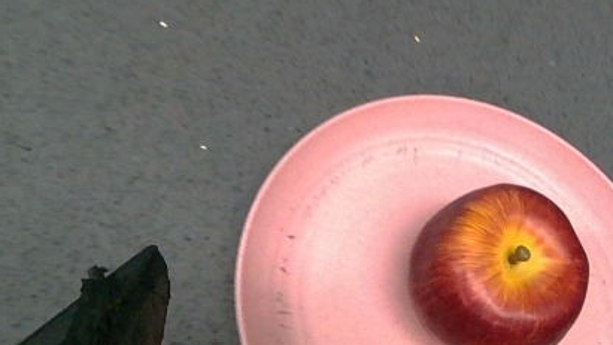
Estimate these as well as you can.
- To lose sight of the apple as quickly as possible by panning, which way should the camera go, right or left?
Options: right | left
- left
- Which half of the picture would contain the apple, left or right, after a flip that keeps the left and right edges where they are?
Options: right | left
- right
